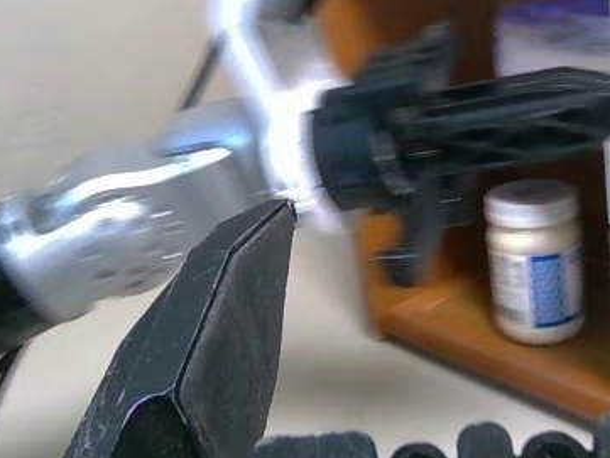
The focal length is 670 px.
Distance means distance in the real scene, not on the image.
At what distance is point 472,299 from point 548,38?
213 millimetres

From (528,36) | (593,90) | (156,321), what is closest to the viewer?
(156,321)

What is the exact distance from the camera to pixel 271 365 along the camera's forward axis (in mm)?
98

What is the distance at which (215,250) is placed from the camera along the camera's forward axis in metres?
0.09

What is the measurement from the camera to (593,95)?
19.6 centimetres

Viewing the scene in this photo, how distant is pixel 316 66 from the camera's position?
9.45 inches

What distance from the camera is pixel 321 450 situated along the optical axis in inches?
2.52

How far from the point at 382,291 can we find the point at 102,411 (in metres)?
0.40

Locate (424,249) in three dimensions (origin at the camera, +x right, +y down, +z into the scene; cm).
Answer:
(3.8, 0.6, 20.5)

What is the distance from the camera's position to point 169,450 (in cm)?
7.2

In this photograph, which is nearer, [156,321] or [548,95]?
[156,321]

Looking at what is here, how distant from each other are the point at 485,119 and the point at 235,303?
0.15 m

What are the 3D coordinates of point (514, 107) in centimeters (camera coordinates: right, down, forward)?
(6.8, -3.9, 20.6)

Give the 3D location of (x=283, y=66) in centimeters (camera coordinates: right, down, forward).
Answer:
(-0.7, -5.6, 22.6)

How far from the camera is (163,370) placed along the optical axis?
7.2 cm

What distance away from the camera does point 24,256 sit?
255 mm

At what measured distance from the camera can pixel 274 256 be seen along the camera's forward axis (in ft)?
0.34

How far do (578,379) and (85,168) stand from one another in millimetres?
263

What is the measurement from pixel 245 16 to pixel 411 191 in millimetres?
79

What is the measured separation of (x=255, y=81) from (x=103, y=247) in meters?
0.09

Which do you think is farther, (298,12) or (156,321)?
(298,12)

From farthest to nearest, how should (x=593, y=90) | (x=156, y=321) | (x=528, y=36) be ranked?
(x=528, y=36)
(x=593, y=90)
(x=156, y=321)

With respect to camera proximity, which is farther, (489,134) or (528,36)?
(528,36)
